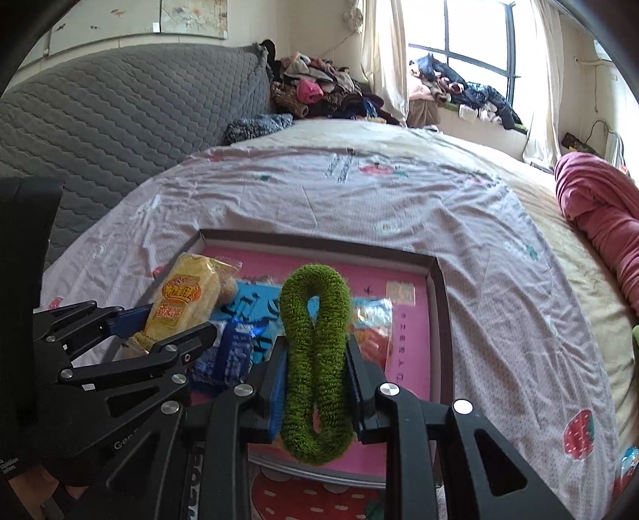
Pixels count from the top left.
Q1. So how far is the spot at pixel (388,237) from the spot at pixel (207,247)?
A. 0.093 metres
B. 0.152 metres
C. 0.249 metres
A1. C

Q2. Measure how much further back the spot at pixel (495,411) is relative to the spot at pixel (396,409).
A. 0.084 metres
B. 0.347 metres
C. 0.170 metres
D. 0.041 metres
A2. A

Q3. Seen from the camera, which is farther off, the spot at pixel (201,177) or the spot at pixel (388,237)?
A. the spot at pixel (201,177)
B. the spot at pixel (388,237)
A3. A

